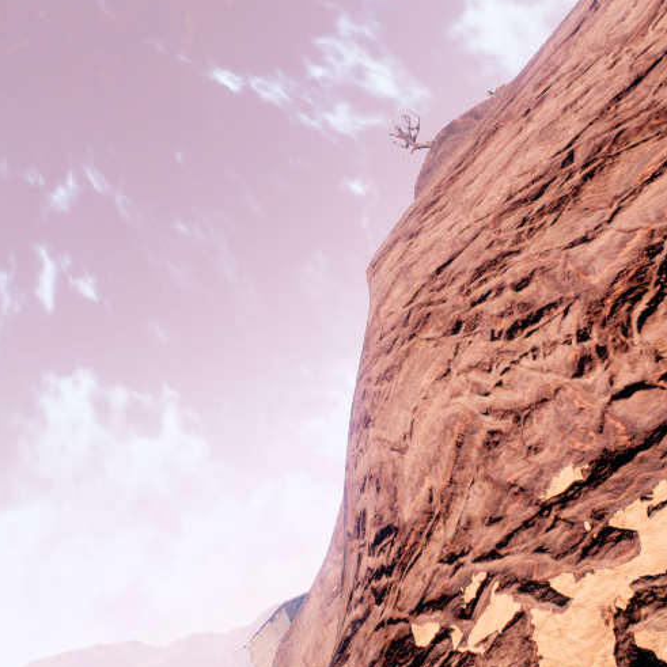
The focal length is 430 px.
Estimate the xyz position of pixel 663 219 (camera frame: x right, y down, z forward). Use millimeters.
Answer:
(2555, -880, 3429)

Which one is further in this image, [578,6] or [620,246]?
[578,6]

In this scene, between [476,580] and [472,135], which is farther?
[472,135]

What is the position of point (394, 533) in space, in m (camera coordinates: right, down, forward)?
(0.69, 2.24, 4.86)

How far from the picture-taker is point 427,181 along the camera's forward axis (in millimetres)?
23686

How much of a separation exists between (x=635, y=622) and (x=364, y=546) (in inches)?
171

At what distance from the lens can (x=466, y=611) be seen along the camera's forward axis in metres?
2.85

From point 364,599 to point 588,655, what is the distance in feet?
11.9

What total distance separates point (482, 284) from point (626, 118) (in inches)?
93.7

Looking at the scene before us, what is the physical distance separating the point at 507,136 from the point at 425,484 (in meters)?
6.82

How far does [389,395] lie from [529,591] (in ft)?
12.4

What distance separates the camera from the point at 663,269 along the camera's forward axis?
3183 mm

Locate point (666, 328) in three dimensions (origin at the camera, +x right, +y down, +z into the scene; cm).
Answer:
(221, -3, 294)

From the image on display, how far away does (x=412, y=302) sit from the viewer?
731 centimetres

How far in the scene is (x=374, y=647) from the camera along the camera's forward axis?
384 cm

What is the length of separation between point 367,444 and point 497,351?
8.72ft

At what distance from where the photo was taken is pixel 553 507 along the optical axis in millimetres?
2814

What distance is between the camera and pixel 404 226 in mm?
11039

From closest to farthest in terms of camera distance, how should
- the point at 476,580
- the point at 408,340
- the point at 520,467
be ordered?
the point at 476,580 → the point at 520,467 → the point at 408,340

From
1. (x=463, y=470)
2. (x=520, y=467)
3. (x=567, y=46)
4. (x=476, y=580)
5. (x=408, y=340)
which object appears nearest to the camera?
(x=476, y=580)

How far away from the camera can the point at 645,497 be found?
2211 mm

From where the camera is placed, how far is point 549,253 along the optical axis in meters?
4.57
